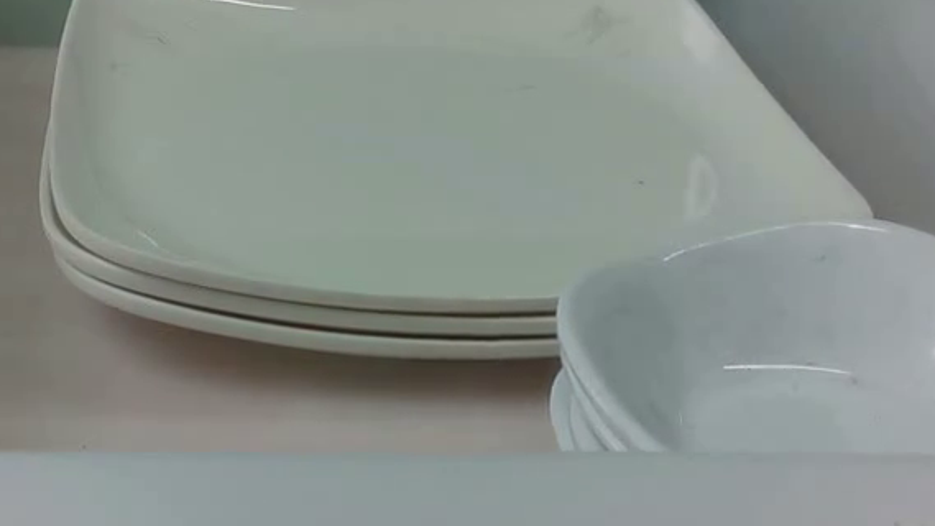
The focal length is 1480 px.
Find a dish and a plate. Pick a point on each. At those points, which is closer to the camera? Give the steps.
Dish: pixel (815, 336), depth ≈ 37.9 cm
Plate: pixel (355, 142), depth ≈ 50.0 cm
Compare the depths: 37.9 < 50.0
Answer: dish
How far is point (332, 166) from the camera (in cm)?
48.7
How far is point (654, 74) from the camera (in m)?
0.538
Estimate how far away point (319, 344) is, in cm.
39.0
